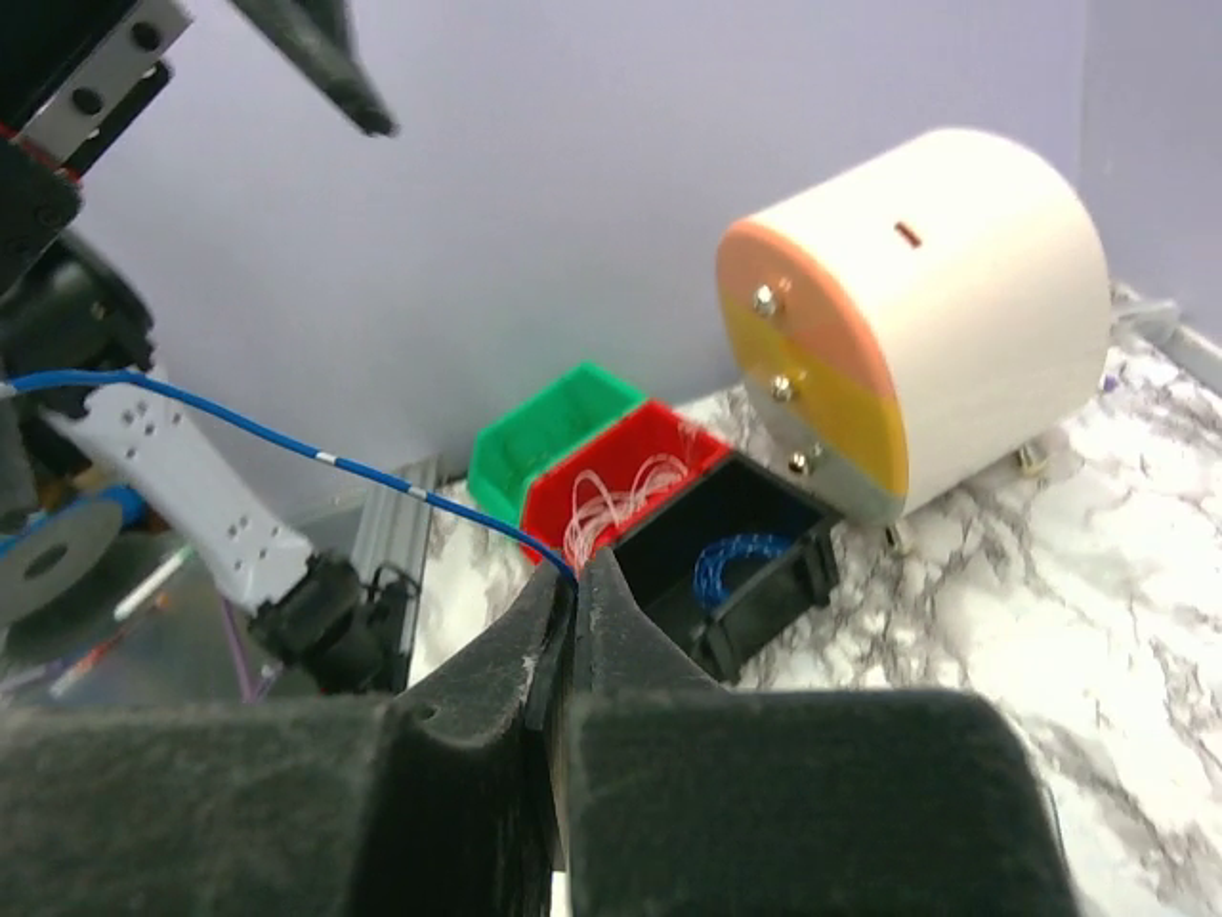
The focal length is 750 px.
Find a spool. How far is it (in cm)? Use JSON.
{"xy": [919, 304], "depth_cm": 43.9}
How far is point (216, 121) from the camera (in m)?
0.644
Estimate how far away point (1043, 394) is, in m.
0.495
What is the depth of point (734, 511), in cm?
62.6
